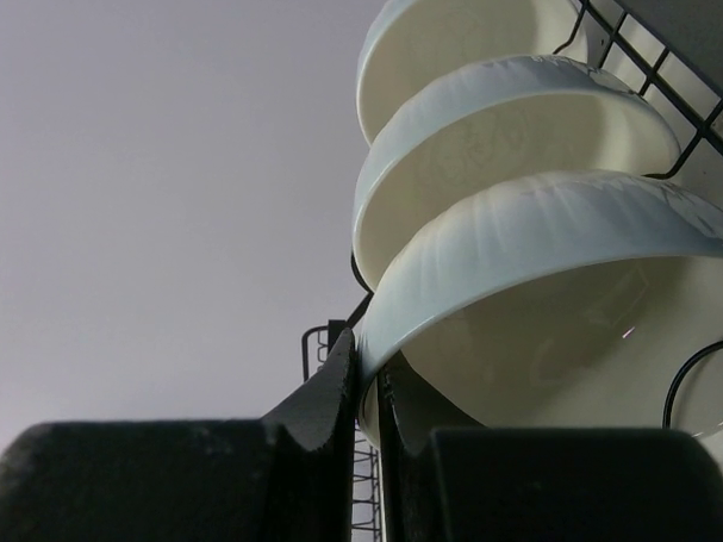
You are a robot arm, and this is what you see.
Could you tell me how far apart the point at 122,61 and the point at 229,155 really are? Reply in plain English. From the point at 122,61 to the point at 229,155 it is 129 mm.
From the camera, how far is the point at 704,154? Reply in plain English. Looking through the camera, the point at 704,154 is about 152 mm away.
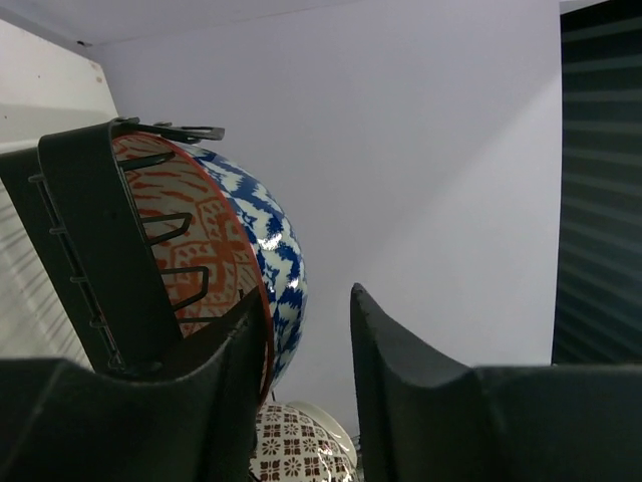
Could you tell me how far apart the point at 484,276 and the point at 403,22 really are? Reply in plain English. From the point at 484,276 to the point at 403,22 it is 630 mm.
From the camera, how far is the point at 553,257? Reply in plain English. Looking through the camera, the point at 553,257 is about 1060 mm away.
